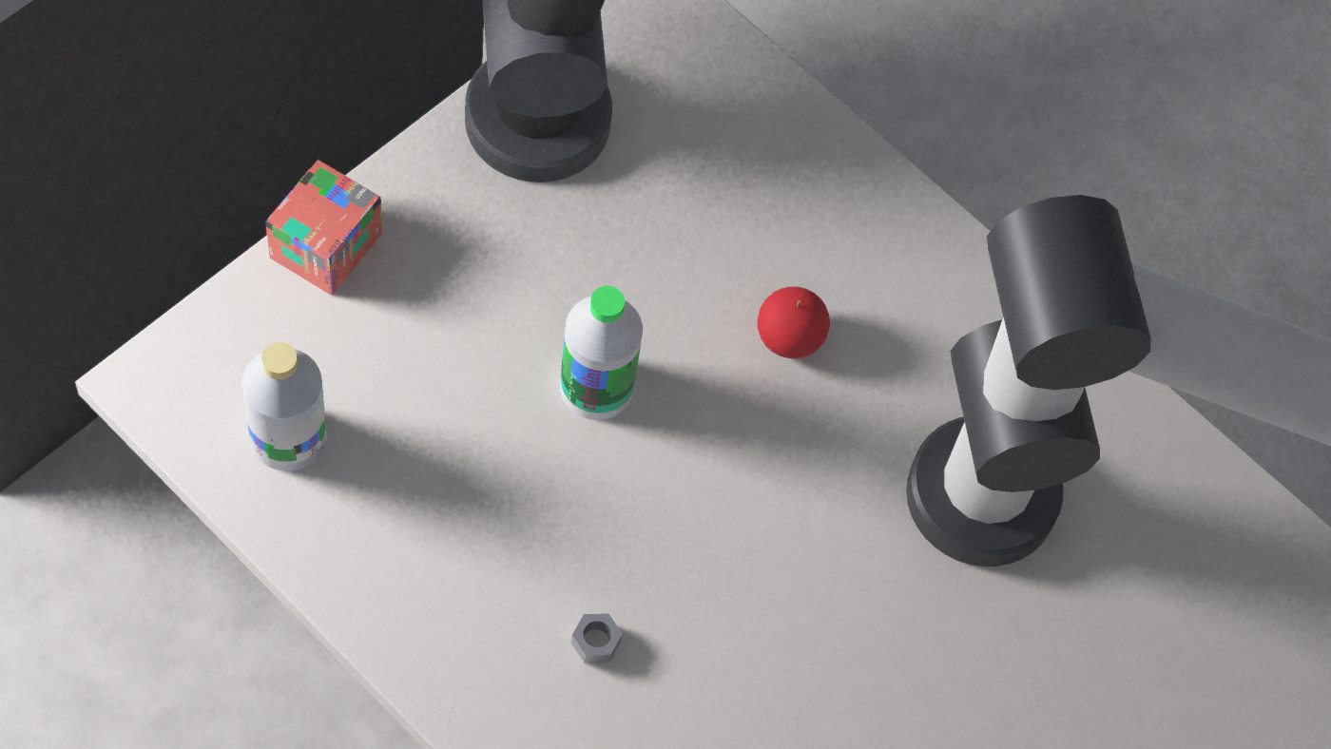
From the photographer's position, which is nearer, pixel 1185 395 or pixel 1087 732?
pixel 1087 732

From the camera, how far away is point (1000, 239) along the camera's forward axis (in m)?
2.02

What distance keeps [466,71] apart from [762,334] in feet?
2.94

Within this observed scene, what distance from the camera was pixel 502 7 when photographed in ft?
7.71

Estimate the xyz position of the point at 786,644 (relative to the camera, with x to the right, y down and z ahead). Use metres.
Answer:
(0.108, 0.241, 2.297)

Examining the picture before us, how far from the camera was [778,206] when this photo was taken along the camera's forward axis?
8.209 ft

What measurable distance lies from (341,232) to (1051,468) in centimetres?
68.5

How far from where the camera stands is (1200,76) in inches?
134.40

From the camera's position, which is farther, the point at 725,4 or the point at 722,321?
the point at 725,4

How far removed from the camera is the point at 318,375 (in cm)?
225.2

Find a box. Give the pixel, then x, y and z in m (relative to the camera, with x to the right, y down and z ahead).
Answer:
(324, 227), at (-0.314, -0.135, 2.371)

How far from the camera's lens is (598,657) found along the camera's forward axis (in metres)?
2.26

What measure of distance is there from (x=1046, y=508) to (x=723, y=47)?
587 millimetres

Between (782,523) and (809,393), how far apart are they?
137 mm

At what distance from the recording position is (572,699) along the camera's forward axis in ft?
7.41

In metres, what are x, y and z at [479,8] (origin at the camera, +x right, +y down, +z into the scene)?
(-0.221, -0.436, 3.061)

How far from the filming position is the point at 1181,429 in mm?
2427

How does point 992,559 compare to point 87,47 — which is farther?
point 87,47
